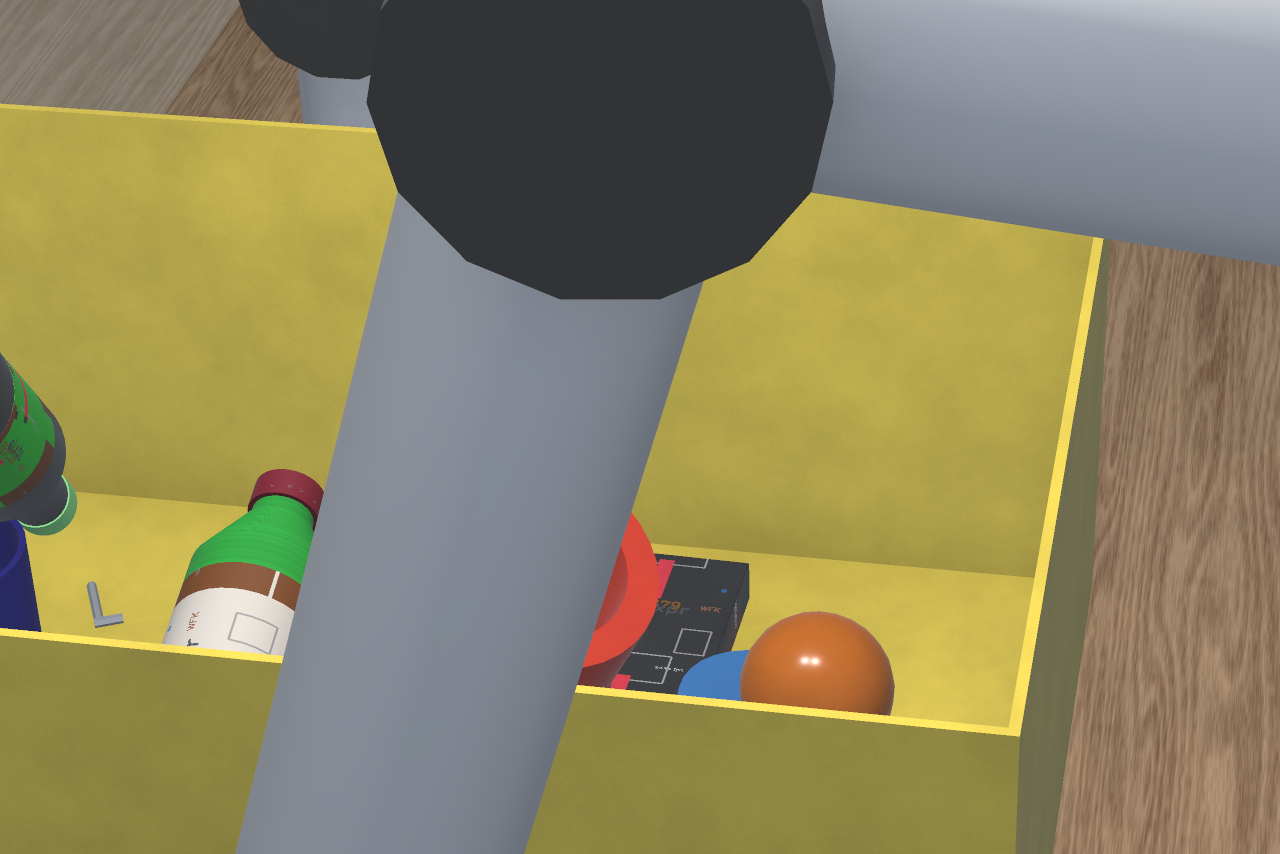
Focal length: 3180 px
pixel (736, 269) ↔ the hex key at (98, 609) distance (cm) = 35
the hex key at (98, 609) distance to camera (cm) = 152
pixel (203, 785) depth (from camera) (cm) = 116
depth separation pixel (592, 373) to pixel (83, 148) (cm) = 68
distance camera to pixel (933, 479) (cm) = 150
